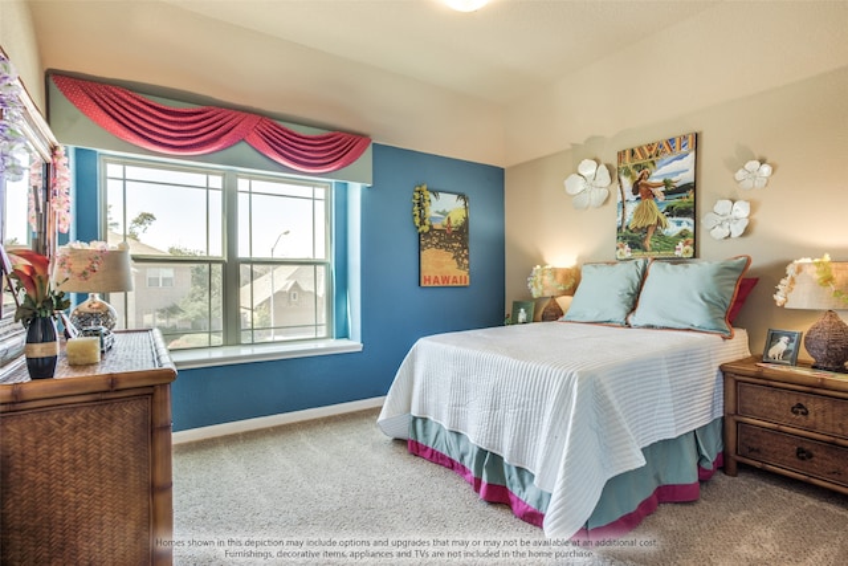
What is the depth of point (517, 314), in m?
4.057
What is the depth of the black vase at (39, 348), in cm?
116.9
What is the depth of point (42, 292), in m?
1.204
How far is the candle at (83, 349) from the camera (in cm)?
134.2
